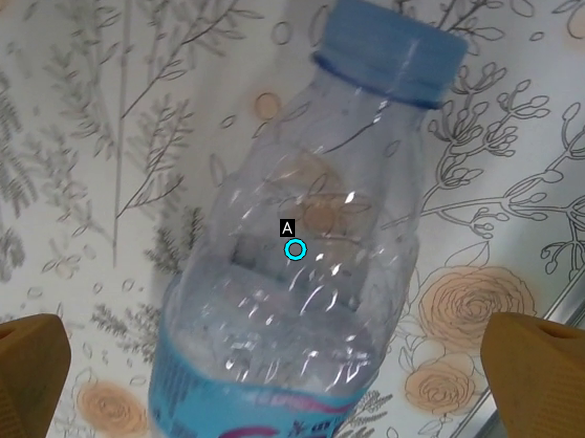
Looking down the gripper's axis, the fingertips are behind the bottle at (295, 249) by 3 cm.
